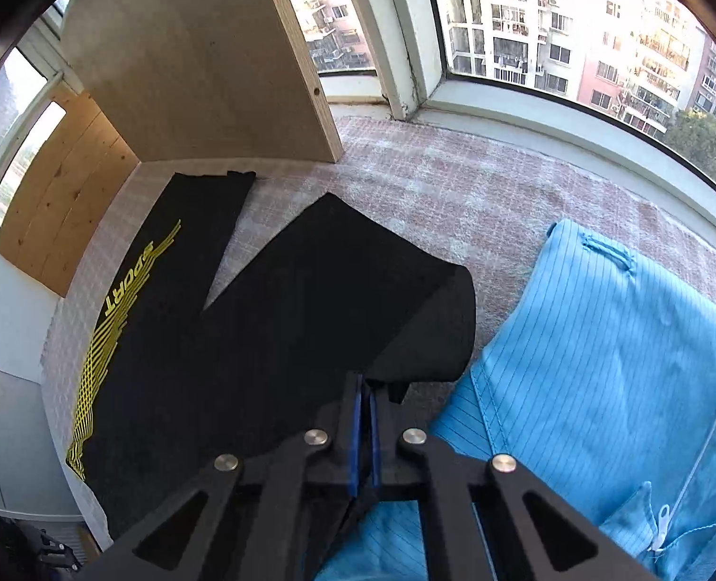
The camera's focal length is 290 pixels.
**Question:** What's the range from the camera to the spot at <304, 473>? No need to be exact.
**Answer:** Roughly 6 centimeters.

**Question:** How far off is the spot at <225, 333> from whoever took this picture? No need to be exact.
**Answer:** Roughly 21 centimeters.

**Question:** camera to the spot at <410, 473> distance pls
No need to be exact.
**Answer:** Roughly 6 centimeters.

**Question:** Which sits further from the lens, the spot at <548, 174> or the spot at <162, 355>?
**Answer:** The spot at <162, 355>.

